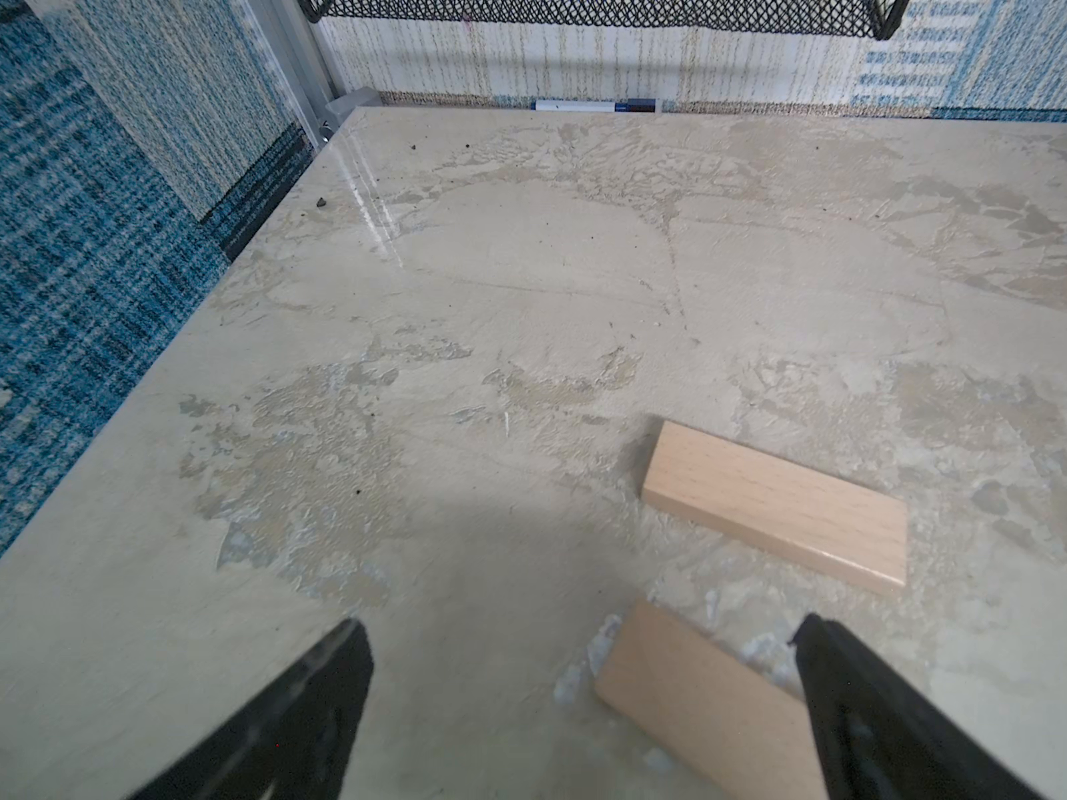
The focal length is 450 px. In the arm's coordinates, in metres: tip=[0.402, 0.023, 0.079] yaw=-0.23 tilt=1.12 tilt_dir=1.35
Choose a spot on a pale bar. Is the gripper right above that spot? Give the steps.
Pale bar: pixel (702, 699)
Where the gripper would land: (603, 678)
Error right in the image ≈ 0.030 m
Error up in the image ≈ -0.005 m
Image right, in the arm's axes = (cos(yaw), sin(yaw)) = (cos(-0.23), sin(-0.23)) = (0.974, -0.228)
Image up, in the arm's axes = (-sin(yaw), cos(yaw)) = (0.228, 0.974)
Move = error right * image right + error up * image up = 0.030 * (0.974, -0.228) + (-0.005) * (0.228, 0.974) = (0.028, -0.012) m
Goal = tip + move = (0.402, 0.023) + (0.028, -0.012) = (0.430, 0.011) m
Distance to move = sqrt(0.028^2 + (-0.012)^2) = 0.030 m
Lined up (within 0.02 m)? 0.030 >= 0.02, so no
